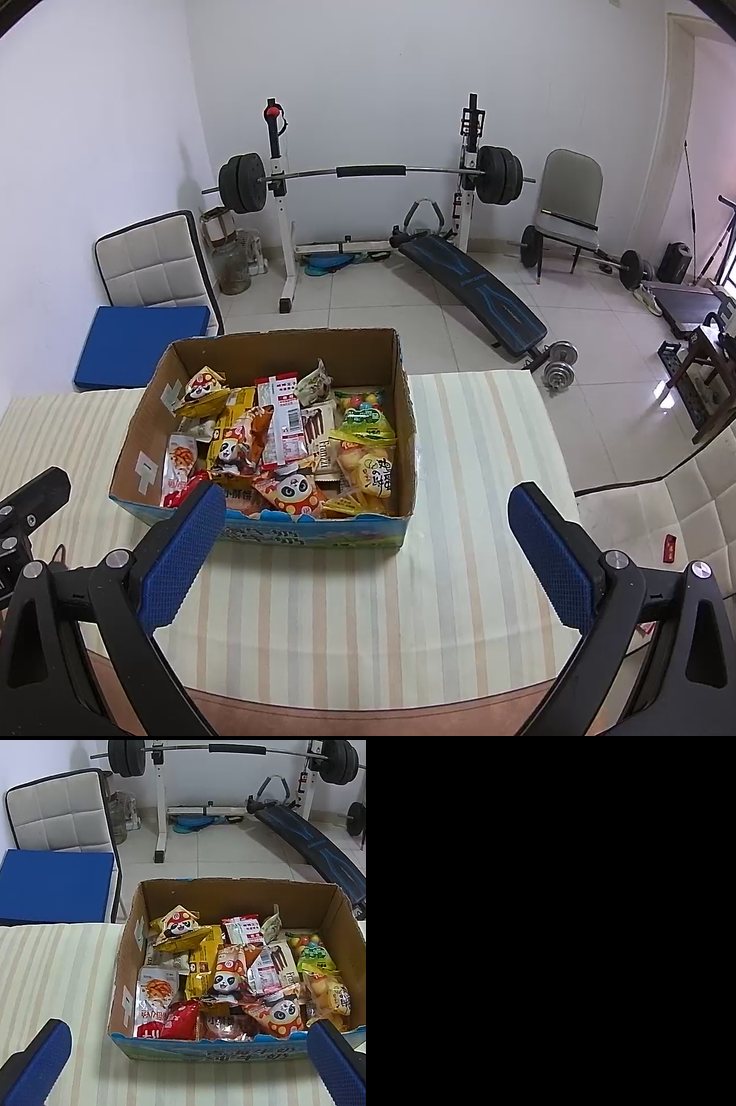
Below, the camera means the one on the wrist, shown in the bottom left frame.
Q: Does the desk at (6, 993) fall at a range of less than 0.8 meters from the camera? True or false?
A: True
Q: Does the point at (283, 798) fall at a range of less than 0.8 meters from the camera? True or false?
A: False
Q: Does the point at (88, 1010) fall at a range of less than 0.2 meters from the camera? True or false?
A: False
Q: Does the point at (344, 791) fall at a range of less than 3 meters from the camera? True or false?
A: True
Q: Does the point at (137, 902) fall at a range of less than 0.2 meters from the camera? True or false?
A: False
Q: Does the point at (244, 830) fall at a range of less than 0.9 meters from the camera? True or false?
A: False
